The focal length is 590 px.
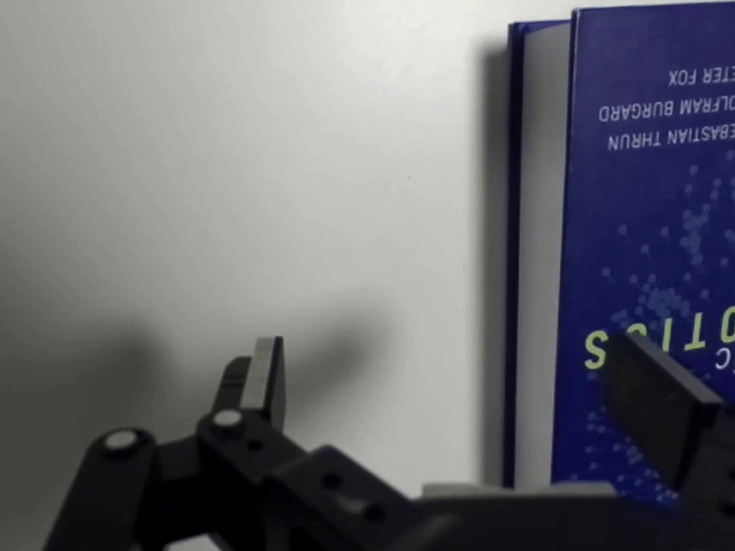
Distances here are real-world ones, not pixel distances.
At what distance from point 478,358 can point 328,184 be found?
0.333 ft

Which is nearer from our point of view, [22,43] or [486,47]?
[22,43]

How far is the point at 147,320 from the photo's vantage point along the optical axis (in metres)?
0.211

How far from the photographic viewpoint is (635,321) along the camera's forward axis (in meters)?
0.232

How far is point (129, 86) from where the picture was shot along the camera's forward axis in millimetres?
192

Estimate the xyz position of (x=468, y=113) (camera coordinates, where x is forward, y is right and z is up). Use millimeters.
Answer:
(230, 39, 62)

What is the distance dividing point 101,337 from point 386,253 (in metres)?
0.112

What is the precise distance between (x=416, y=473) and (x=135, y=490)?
0.190 m

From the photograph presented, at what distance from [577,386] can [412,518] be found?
16.9 centimetres

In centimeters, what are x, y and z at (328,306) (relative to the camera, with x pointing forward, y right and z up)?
(23.1, -1.5, -1.2)

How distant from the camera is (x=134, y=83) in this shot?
192 millimetres

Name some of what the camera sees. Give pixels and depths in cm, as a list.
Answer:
- book [721, 218]: 23.2 cm

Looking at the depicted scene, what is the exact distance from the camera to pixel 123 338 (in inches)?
8.27

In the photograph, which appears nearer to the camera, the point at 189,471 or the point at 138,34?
the point at 189,471

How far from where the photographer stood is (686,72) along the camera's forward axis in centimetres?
21.1

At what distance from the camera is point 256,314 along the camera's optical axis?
223mm

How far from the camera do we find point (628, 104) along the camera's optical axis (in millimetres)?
207

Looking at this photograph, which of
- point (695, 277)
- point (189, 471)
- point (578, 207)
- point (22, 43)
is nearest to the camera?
point (189, 471)
